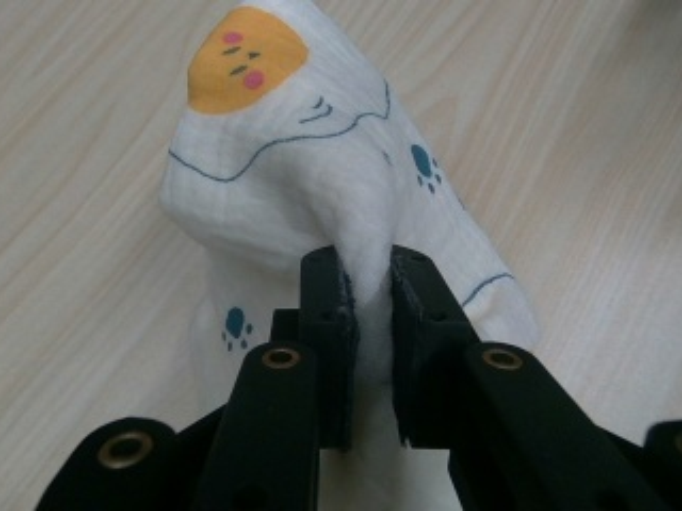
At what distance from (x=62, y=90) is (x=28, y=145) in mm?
33

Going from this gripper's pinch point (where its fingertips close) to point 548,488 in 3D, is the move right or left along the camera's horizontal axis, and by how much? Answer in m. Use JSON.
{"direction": "right", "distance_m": 0.017}

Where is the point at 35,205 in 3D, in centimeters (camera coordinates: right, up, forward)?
(-13.9, 2.3, 20.3)

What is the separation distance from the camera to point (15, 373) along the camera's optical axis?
18.1cm

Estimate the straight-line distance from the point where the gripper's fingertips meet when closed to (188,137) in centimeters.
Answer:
6.5

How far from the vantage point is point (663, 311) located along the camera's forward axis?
187 millimetres

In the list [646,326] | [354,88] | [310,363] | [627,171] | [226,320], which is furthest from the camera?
[627,171]

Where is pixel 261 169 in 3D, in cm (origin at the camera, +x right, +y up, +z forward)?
(-2.0, 2.2, 11.6)

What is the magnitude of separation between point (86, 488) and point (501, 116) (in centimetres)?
21.4

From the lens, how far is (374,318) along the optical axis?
96 mm

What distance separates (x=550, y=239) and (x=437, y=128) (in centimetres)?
6.9

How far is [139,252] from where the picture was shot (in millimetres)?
196

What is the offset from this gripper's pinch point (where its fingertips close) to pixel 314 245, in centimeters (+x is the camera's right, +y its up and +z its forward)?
(-1.2, 1.0, 0.3)

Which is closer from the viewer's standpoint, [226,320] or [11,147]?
[226,320]

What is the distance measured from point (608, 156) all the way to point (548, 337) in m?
0.087

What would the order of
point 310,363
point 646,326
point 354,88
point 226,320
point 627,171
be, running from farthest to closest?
point 627,171
point 646,326
point 226,320
point 354,88
point 310,363

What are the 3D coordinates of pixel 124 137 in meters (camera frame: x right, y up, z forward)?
(-0.102, 0.056, 0.213)

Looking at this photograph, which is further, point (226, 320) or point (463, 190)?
point (463, 190)

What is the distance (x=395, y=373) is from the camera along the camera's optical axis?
9.2 cm

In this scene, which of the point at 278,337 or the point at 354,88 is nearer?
the point at 278,337

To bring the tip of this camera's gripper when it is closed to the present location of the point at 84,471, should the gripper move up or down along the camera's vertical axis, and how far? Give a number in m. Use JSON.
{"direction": "down", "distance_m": 0.018}

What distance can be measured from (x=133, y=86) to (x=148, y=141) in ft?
0.110

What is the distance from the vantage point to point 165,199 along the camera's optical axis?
5.42 inches

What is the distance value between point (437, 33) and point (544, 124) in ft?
0.228

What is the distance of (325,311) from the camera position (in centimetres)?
8.1

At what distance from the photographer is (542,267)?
7.60 inches

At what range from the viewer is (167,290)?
19.1 centimetres
